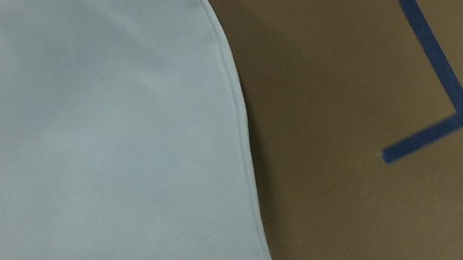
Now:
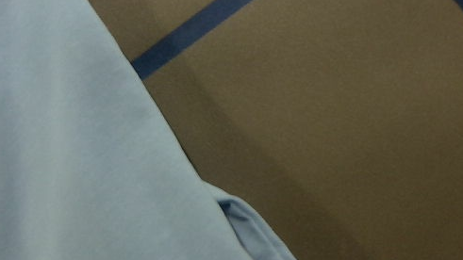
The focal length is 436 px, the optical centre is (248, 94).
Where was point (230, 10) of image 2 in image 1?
out of view
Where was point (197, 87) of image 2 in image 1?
out of view
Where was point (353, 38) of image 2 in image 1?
out of view
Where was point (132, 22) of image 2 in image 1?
out of view
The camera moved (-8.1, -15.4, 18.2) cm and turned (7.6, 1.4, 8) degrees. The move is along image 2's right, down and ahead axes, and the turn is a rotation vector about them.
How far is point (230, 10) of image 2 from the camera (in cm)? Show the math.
Match in image 1: out of view, so can't triangulate
Estimated depth ≈ 18.4 cm
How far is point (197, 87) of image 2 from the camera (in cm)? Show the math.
Match in image 1: out of view, so can't triangulate
Estimated depth ≈ 18.1 cm
